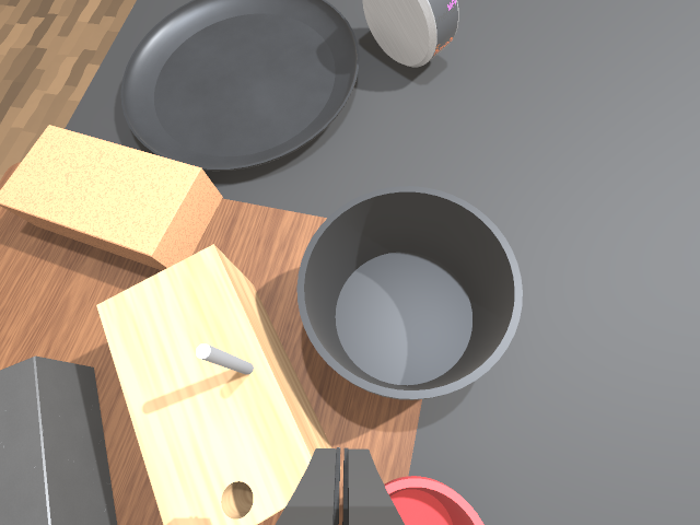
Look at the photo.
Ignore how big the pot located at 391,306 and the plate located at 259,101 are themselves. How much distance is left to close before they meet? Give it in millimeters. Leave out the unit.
102
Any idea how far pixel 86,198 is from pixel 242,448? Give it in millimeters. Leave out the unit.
225
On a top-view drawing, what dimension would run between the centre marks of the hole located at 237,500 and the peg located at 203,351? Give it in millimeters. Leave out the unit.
60
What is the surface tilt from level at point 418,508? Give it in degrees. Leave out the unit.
0
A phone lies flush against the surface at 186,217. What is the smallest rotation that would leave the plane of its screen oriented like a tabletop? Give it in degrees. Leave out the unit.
90
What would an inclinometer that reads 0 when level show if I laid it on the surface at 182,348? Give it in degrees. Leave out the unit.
0
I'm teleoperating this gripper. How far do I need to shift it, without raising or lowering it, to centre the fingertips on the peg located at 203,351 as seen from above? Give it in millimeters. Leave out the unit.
71
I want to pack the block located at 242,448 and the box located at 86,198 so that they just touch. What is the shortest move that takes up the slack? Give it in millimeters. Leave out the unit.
35
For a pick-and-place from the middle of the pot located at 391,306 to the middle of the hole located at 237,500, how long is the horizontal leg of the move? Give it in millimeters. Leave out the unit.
135
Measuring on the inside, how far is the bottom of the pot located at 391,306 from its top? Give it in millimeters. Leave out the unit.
72
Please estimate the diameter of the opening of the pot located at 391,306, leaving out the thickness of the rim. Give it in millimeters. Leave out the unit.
114
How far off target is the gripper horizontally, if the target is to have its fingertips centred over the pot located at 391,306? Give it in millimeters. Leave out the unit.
88
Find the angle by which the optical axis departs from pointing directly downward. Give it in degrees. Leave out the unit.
22
